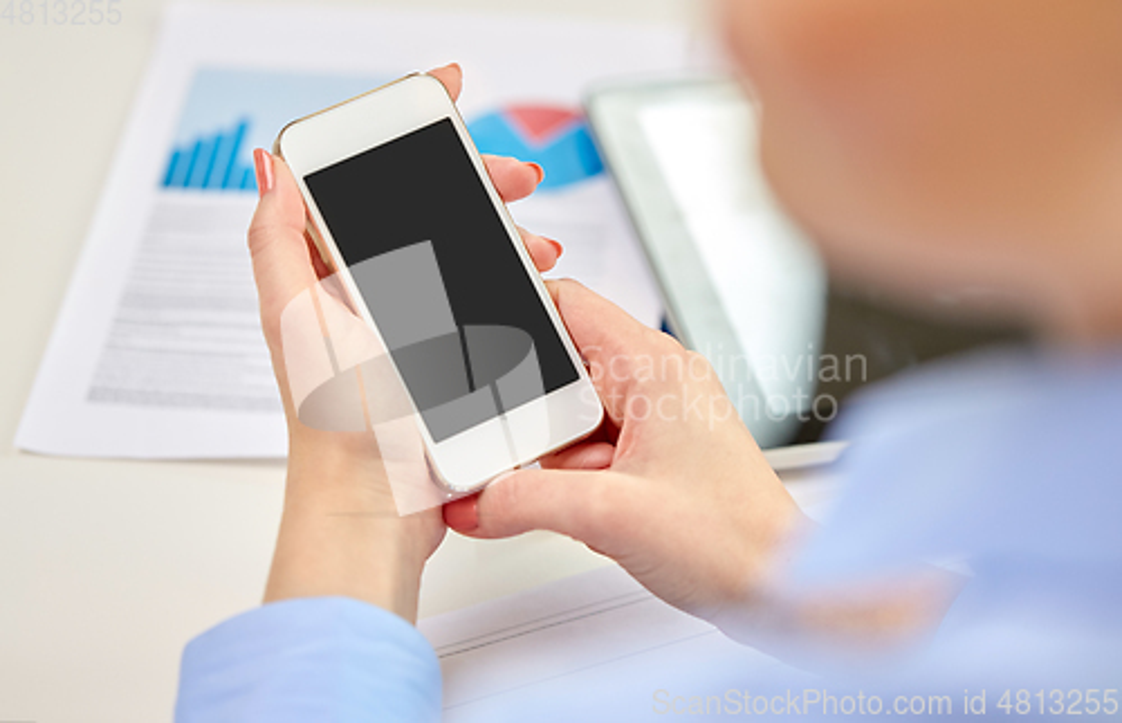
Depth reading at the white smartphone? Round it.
about 15 inches
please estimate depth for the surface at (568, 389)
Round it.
about 14 inches
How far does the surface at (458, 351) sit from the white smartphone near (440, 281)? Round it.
about 1 inch
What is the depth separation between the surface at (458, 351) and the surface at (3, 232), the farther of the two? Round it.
about 3 inches
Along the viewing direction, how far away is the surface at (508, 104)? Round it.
about 20 inches
